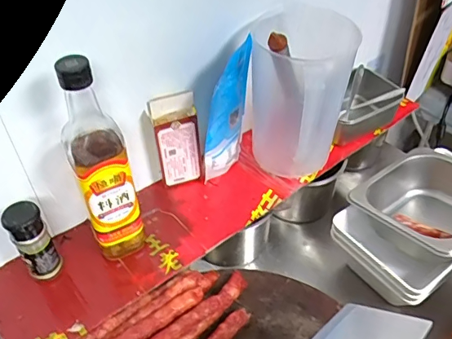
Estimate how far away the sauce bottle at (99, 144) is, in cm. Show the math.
Opposite edges: (65, 55), (130, 254)
True size ≈ 23.0 cm
Size in the image = sqrt((130 - 65)^2 + (254 - 55)^2) = 209 px
Focal length ≈ 470 px
Depth = focal length * true size / size in the image = 470 * 23.0 / 209 = 51.7 cm
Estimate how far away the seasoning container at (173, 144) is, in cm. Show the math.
Opposite edges: (168, 94), (187, 182)
True size ≈ 12.2 cm
Size in the image = sqrt((187 - 168)^2 + (182 - 94)^2) = 90 px
Depth = focal length * true size / size in the image = 470 * 12.2 / 90 = 63.7 cm
